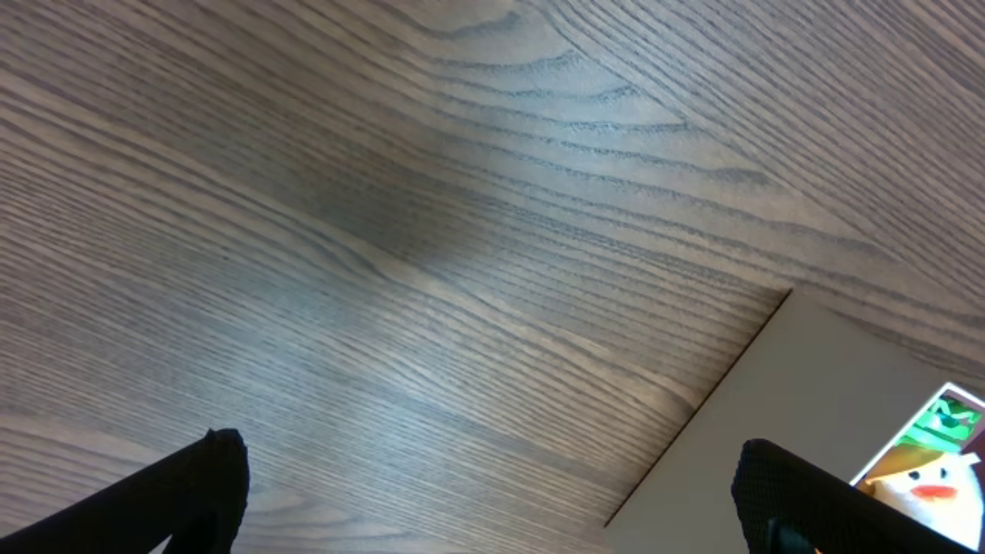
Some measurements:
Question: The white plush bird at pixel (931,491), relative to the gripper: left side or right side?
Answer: Right.

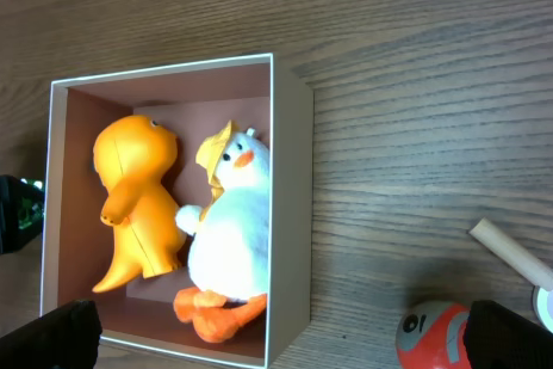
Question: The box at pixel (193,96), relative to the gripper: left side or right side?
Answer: Left.

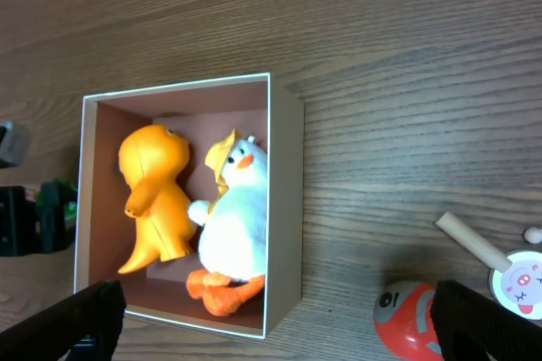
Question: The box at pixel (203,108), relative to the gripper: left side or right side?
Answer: Left.

